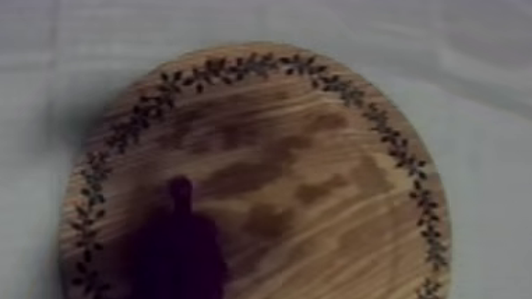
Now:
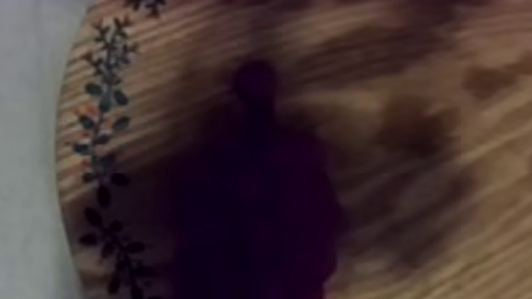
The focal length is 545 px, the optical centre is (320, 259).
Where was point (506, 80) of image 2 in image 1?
[322, 191]
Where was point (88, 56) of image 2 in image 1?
[83, 172]
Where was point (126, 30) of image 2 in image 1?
[105, 159]
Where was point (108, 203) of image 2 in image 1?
[90, 260]
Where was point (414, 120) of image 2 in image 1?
[267, 217]
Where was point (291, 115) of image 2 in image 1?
[197, 213]
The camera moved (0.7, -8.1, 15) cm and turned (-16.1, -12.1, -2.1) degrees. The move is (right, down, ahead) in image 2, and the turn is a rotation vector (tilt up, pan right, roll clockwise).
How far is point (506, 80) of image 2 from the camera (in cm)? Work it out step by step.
In image 1: (322, 191)
Lens distortion: too large to triangulate
Depth ≈ 22.1 cm
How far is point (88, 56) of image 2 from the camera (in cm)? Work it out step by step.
In image 1: (83, 172)
Lens distortion: too large to triangulate
Depth ≈ 19.4 cm
